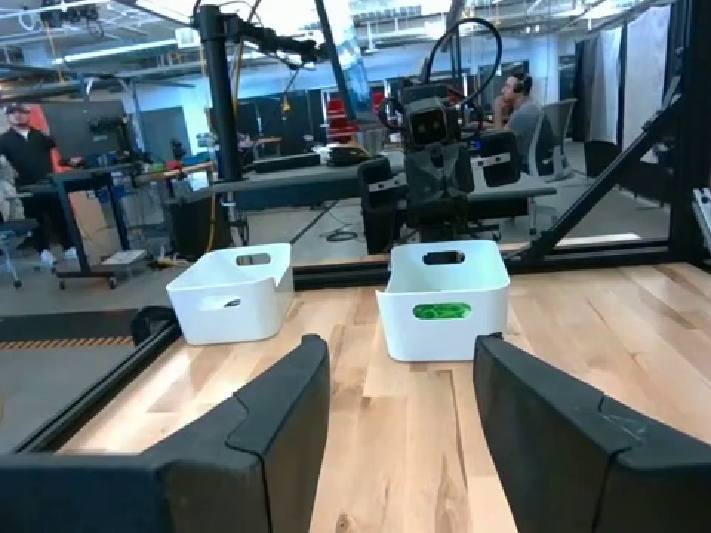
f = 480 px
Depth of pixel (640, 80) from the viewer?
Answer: 370.3 centimeters
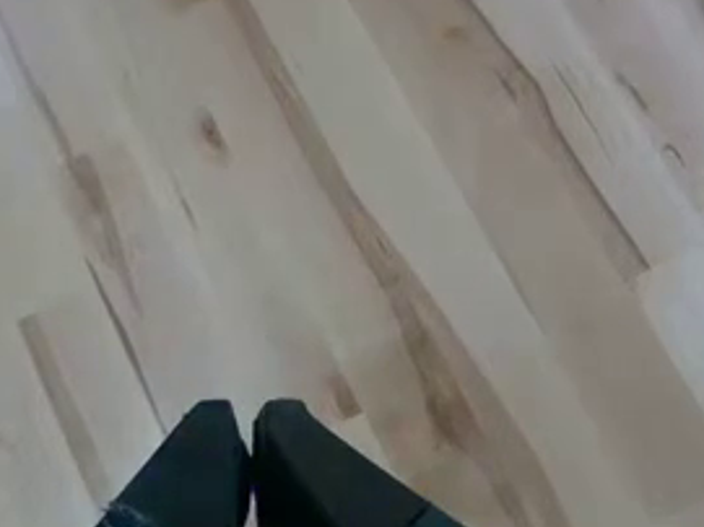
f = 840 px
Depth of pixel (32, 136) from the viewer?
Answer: 41.5 centimeters
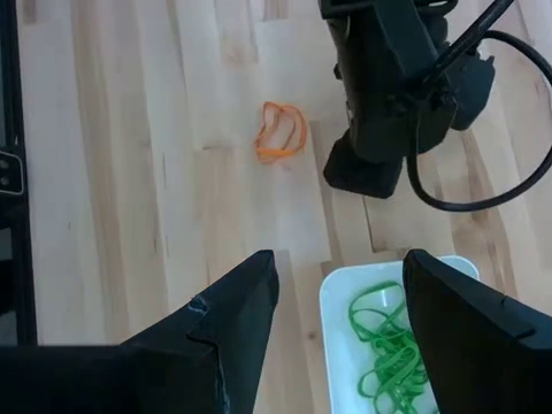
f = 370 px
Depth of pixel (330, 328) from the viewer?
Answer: 38.0 centimeters
